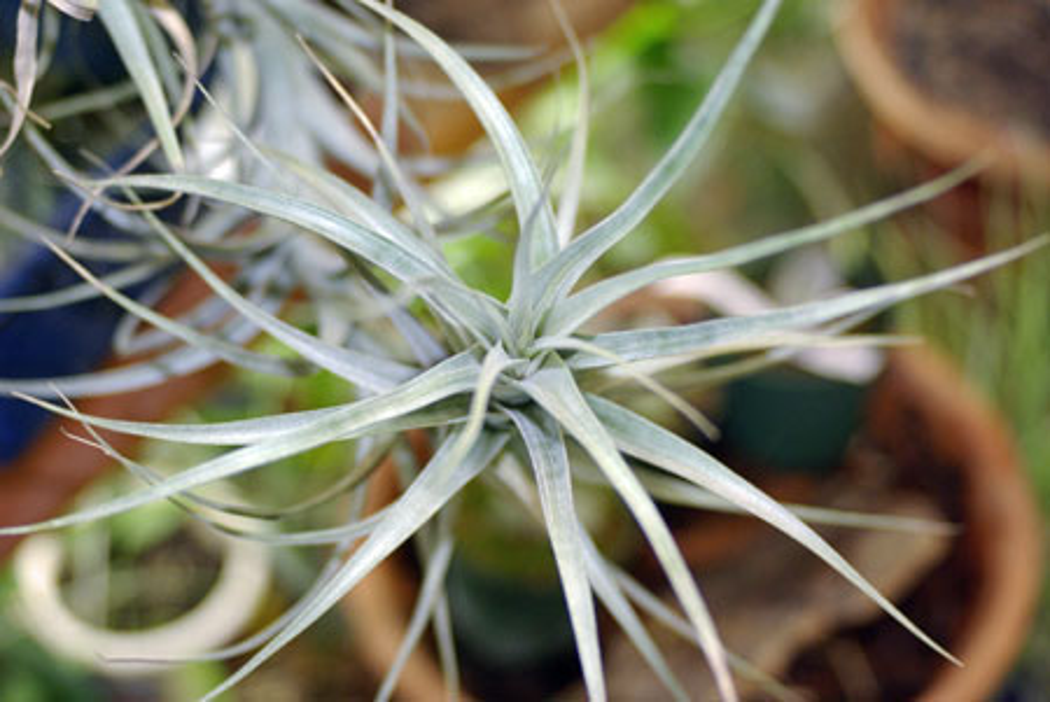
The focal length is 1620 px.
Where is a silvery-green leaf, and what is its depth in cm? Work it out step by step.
Position in the image: (250, 425)
Endpoints: (22, 397), (465, 416)
Apparent size = sqrt((465 - 22)^2 + (416 - 397)^2) = 443 px
True size ≈ 10.5 cm
Distance from the camera = focal length * true size / apparent size = 1620 * 10.5 / 443 = 38.4 cm
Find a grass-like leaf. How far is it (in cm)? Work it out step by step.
Position in the image: (740, 253)
Endpoints: (549, 318), (978, 169)
Apparent size = sqrt((978 - 549)^2 + (318 - 169)^2) = 454 px
True size ≈ 11.4 cm
Distance from the camera = focal length * true size / apparent size = 1620 * 11.4 / 454 = 40.7 cm
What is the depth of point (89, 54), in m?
0.54
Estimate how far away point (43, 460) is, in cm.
58.1
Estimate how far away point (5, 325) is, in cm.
52.9
